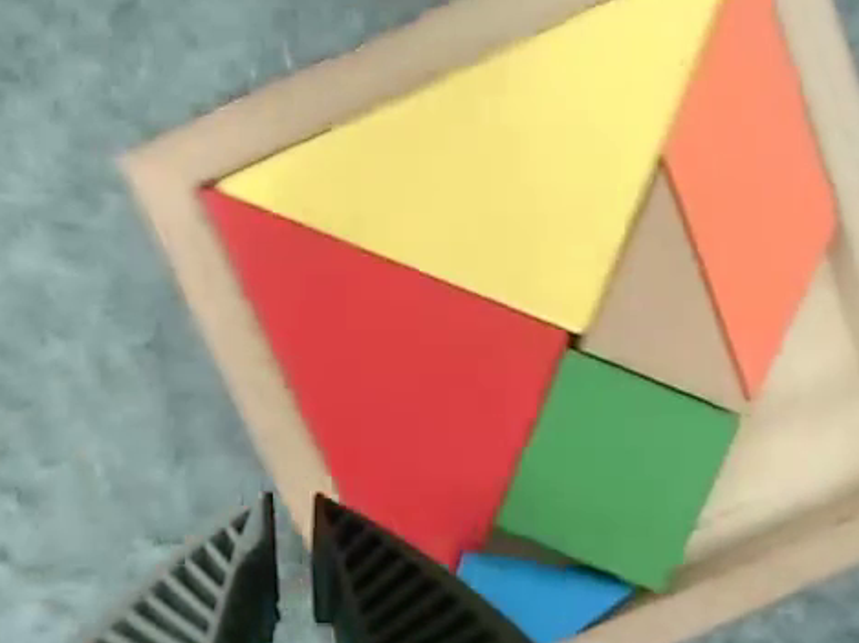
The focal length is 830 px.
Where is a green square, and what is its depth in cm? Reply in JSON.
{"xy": [619, 460], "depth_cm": 14.6}
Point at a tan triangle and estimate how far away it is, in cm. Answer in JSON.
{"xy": [663, 301], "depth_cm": 14.3}
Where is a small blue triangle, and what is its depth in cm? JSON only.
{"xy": [544, 592], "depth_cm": 15.3}
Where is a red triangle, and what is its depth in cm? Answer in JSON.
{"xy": [398, 381], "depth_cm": 14.3}
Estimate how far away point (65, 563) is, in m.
0.154
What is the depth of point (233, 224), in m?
0.137
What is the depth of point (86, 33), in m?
0.139
